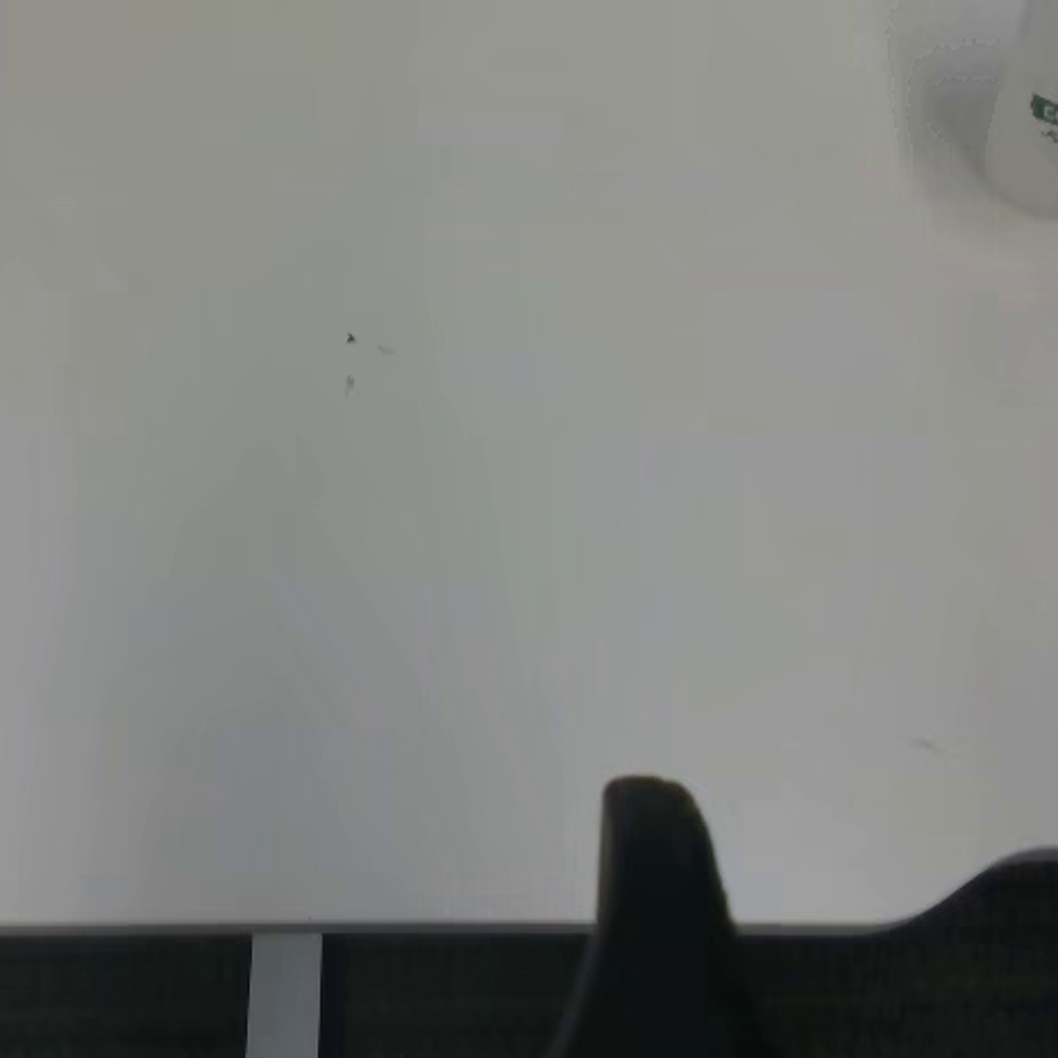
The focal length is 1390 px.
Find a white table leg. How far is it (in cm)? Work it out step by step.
Location: (284, 1009)
Edge pixels: (247, 1010), (318, 1013)
Size in the image = √((318 − 247)² + (1013 − 1010)²) = 71 px
Real size ≈ 6.2 cm
Distance = focal length × real size ÷ size in the image = 1390 × 6.2 ÷ 71 = 121.4 cm
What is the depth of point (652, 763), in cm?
51.2
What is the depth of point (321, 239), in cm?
61.9
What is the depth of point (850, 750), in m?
0.513
